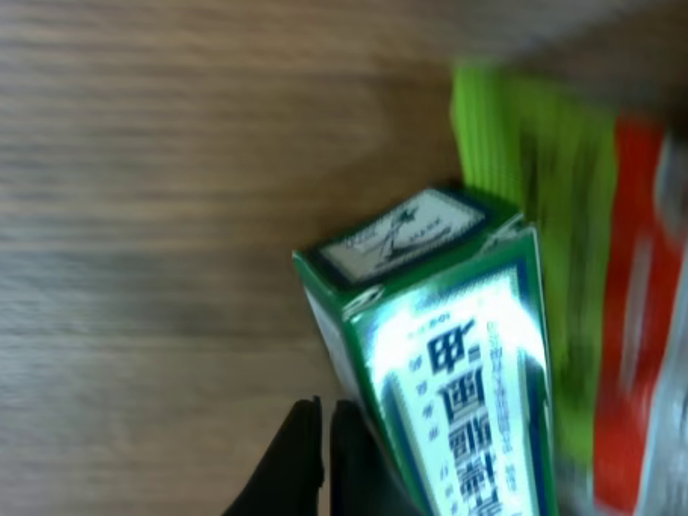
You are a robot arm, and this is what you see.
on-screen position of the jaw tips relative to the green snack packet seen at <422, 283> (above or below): below
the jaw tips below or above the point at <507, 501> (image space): above
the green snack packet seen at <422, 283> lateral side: right
